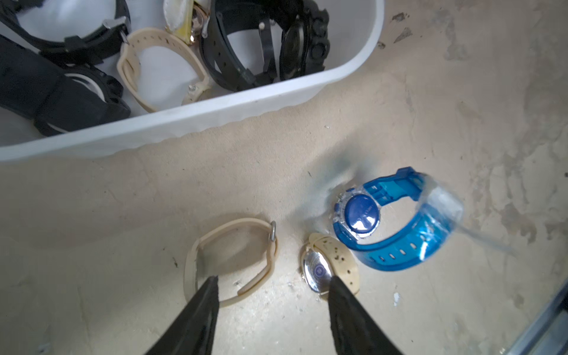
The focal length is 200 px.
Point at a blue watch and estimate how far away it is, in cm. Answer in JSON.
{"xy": [403, 250], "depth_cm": 10.6}
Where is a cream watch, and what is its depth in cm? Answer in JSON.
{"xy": [148, 37], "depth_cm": 14.7}
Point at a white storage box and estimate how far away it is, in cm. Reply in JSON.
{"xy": [356, 17], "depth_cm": 13.0}
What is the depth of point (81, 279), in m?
0.137
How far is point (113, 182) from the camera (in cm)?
14.4
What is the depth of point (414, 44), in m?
0.195
